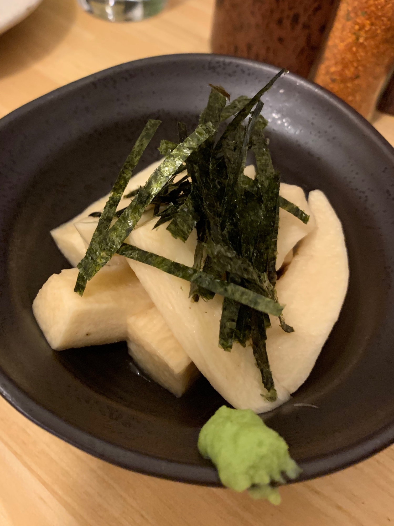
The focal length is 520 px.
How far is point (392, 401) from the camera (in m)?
0.121
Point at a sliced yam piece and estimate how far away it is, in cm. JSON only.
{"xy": [309, 297], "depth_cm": 14.6}
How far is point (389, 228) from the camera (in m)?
0.153
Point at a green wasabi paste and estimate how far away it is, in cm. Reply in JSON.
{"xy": [246, 453], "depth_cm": 10.5}
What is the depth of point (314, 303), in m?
0.145
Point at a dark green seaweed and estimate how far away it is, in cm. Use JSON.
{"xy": [140, 204], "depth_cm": 13.4}
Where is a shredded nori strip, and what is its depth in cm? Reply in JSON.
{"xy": [115, 200], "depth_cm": 13.9}
